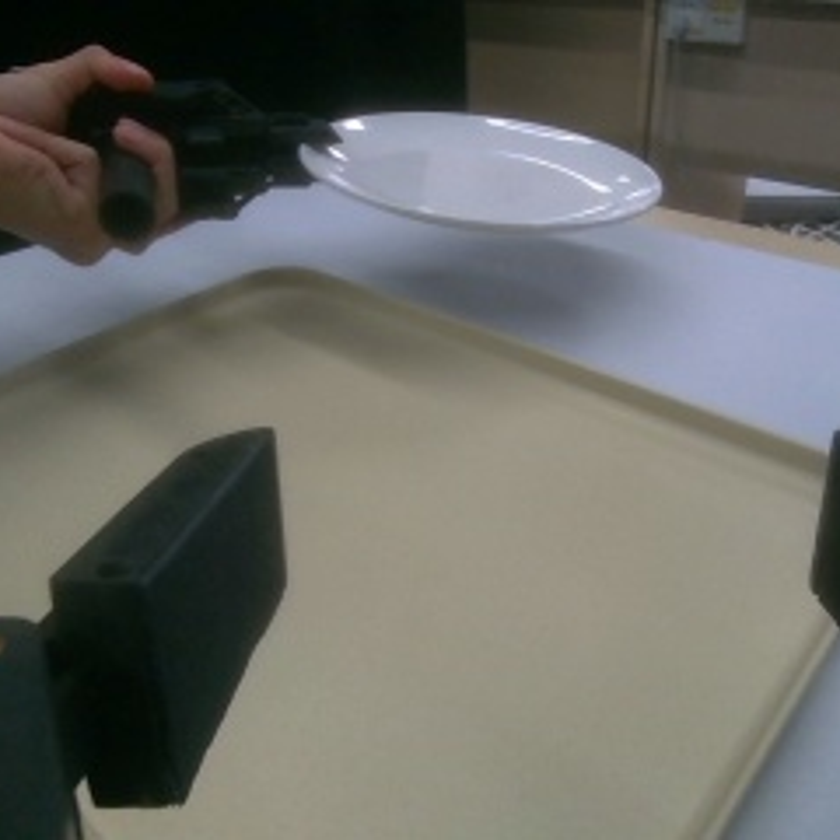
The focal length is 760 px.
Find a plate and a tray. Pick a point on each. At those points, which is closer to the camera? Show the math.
Plate: pixel (460, 169), depth: about 48.3 cm
Tray: pixel (537, 656), depth: about 26.1 cm
Comparison: 26.1 < 48.3
Closer: tray
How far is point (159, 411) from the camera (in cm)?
38.0
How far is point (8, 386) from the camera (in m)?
0.395
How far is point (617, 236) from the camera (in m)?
0.557
